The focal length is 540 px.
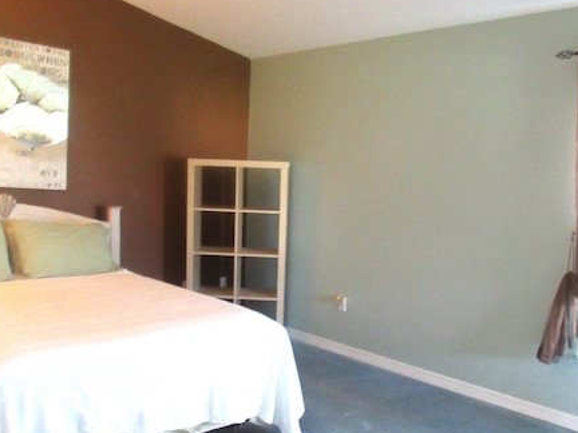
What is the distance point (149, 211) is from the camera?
4.21m

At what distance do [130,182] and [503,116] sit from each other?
8.54 ft

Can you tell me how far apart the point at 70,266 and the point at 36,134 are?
938mm

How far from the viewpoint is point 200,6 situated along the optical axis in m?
3.77

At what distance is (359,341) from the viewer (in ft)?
12.8

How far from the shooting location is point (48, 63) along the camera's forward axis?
11.8 ft

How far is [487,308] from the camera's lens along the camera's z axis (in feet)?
10.5

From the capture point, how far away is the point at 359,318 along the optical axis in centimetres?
389

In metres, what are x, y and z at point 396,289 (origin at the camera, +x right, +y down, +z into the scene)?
(0.73, 0.50, 3.67)

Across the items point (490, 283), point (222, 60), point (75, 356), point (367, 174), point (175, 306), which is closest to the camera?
point (75, 356)

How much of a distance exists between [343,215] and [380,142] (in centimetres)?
60

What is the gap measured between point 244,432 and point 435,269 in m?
1.61

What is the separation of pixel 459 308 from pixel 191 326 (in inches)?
72.0

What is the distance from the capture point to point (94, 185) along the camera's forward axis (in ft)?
12.7

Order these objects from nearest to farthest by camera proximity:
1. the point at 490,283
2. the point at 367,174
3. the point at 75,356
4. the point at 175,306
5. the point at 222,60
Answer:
the point at 75,356
the point at 175,306
the point at 490,283
the point at 367,174
the point at 222,60

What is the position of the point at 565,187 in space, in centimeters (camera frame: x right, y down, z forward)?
(145, -15, 289)

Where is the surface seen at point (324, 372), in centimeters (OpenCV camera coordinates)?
(24, 104, 356)

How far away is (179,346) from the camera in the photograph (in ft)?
6.95

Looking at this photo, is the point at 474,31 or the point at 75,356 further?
the point at 474,31

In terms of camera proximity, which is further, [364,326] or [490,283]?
[364,326]

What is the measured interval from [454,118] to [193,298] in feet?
6.30

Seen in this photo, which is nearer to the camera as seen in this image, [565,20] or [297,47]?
[565,20]

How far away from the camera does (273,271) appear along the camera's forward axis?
4566mm
